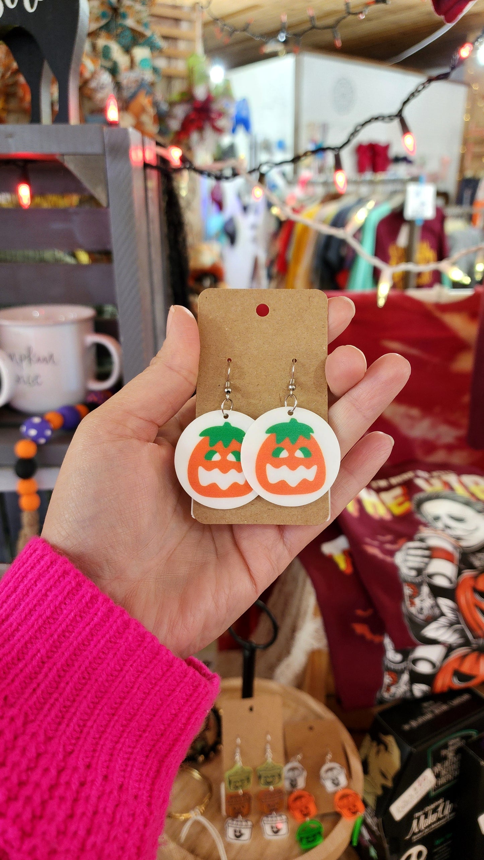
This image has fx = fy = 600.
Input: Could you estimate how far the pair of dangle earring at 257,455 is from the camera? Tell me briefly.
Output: Roughly 22.9 cm from the viewpoint.
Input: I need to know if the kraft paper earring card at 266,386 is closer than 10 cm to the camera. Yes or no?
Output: No
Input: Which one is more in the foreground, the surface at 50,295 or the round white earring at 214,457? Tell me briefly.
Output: the round white earring at 214,457
